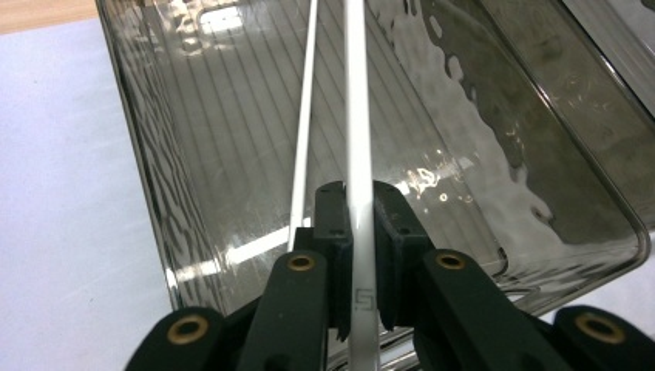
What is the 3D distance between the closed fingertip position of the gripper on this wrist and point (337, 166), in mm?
83

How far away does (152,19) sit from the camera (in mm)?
218

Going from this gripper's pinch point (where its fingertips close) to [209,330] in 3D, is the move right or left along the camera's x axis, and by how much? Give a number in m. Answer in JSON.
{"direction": "left", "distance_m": 0.030}

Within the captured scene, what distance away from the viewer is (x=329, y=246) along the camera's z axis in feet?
0.258

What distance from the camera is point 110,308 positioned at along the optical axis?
0.528 feet

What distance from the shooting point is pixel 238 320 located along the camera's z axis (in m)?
0.065

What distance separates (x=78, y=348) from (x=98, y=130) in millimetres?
115

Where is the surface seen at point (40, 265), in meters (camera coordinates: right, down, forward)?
(-0.142, 0.039, 0.165)

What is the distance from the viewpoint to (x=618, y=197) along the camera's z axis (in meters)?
0.120

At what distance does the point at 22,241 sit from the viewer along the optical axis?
16.8 cm

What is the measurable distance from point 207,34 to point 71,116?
95 mm

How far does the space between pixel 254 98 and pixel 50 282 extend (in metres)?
0.142

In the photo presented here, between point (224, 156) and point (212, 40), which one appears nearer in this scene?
point (224, 156)

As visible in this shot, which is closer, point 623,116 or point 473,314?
point 473,314

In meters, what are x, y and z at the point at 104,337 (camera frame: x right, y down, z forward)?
(-0.105, 0.071, 0.156)

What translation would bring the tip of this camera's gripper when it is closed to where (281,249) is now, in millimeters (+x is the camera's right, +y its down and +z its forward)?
(-33, 26, 63)

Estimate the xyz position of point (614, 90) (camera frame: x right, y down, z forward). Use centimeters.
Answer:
(12.1, -4.0, 14.1)

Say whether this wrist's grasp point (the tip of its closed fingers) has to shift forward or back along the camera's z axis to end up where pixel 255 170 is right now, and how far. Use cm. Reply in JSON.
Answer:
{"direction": "forward", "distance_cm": 7.6}

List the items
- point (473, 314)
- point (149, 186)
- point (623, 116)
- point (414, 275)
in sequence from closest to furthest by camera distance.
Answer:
point (473, 314), point (414, 275), point (149, 186), point (623, 116)

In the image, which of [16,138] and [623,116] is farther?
[16,138]

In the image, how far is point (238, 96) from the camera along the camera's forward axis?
205 mm

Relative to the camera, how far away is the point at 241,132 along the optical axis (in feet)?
0.646

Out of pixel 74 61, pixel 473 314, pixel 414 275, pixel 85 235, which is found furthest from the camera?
pixel 74 61

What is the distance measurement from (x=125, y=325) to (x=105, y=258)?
0.035 metres

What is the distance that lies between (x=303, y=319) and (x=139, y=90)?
4.77 inches

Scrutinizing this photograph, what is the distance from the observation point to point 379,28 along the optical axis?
23.2 centimetres

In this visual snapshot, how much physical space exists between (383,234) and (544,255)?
0.508ft
